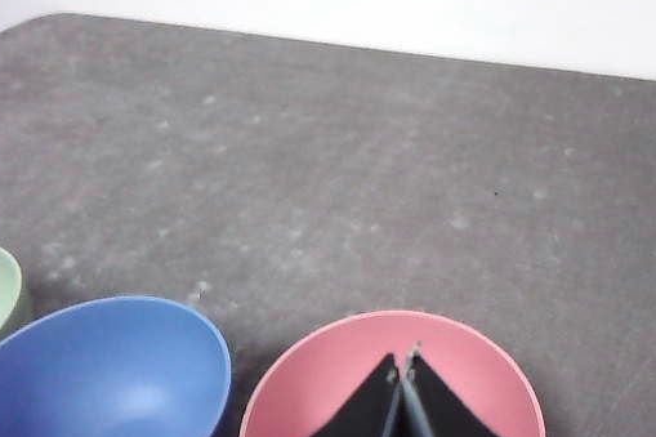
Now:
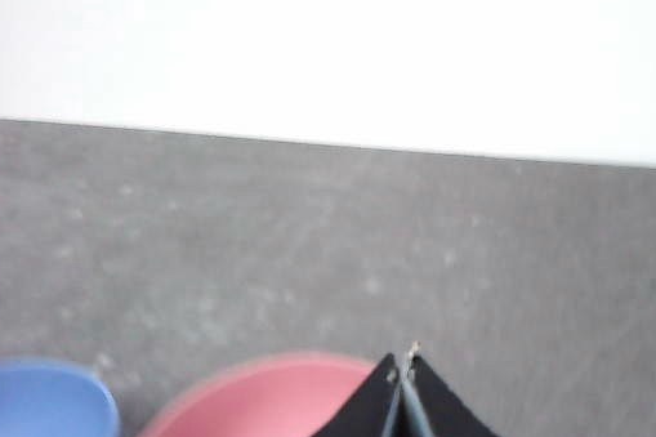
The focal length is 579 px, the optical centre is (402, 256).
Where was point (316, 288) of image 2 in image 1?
[401, 220]
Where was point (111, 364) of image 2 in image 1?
[209, 287]
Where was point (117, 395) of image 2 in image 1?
[220, 323]
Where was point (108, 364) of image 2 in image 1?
[206, 288]
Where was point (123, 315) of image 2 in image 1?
[215, 238]
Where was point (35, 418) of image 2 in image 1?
[147, 347]
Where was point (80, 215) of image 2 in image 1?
[166, 127]
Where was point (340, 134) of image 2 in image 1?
[424, 42]
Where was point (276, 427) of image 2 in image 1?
hidden
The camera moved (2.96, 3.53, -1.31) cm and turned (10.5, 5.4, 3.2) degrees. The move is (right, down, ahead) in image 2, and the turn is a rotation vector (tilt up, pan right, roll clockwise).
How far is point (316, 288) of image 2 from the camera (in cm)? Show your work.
Match in image 1: (401, 220)
Lens distortion: small
With the camera's turn undone = (401, 220) rotated by (-10.5, -5.4, -3.2) degrees = (347, 328)
Shift in y = 328 - 288 = 40 px
Pixels from centre = 328 - 256 = 72 px
Depth = (focal length * move down - pixels from centre * move ahead) / shift = (579 * 3.53 - 72 * (-1.31)) / 40 = (2043.87 - (-94.32)) / 40 = 2138.19 / 40 = 53.5 cm
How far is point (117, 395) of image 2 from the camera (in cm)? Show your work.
Match in image 1: (220, 323)
Lens distortion: small
With the camera's turn undone = (220, 323) rotated by (-10.5, -5.4, -3.2) degrees = (156, 451)
Shift in y = 451 - 395 = 56 px
Pixels from centre = 451 - 256 = 195 px
Depth = (focal length * move down - pixels from centre * move ahead) / shift = (579 * 3.53 - 195 * (-1.31)) / 56 = (2043.87 - (-255.45)) / 56 = 2299.32 / 56 = 41.1 cm
